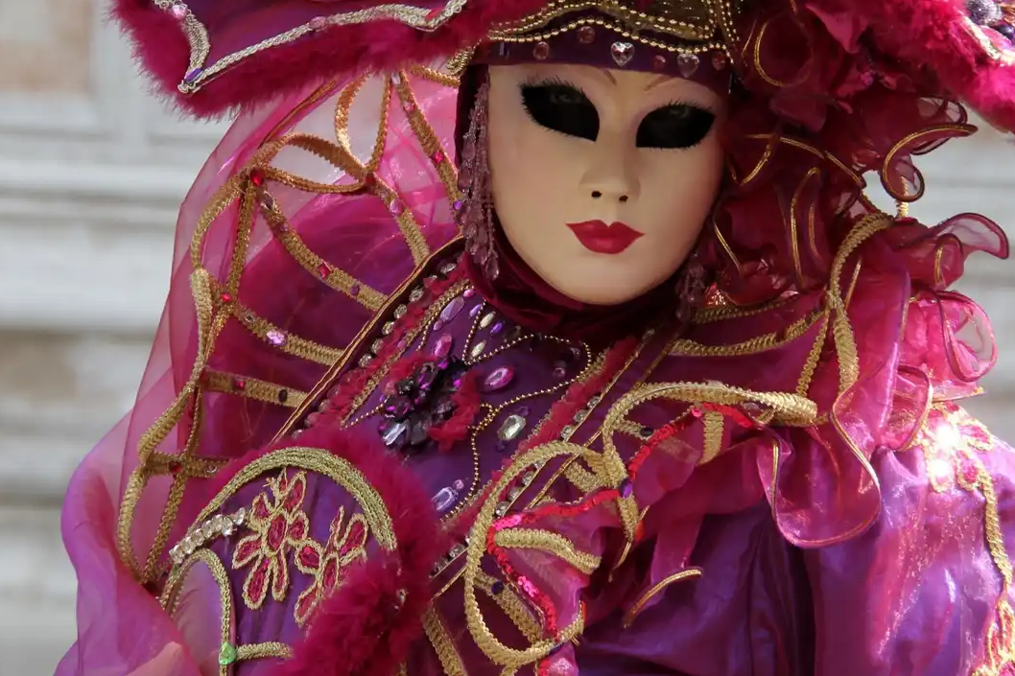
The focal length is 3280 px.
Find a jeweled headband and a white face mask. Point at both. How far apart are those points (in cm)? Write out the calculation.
Jeweled headband: pixel (633, 21), depth ≈ 230.2 cm
White face mask: pixel (601, 174), depth ≈ 234.7 cm
Offset across the image ≈ 10.8 cm
Depth offset = 234.7 - 230.2 = 4.5 cm
Straight-line distance = sqrt(offset across the image^2 + depth offset^2) = sqrt(10.8^2 + 4.5^2) = 11.7 cm
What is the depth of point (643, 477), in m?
2.30
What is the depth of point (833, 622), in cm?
225.6
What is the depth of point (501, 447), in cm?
241.2
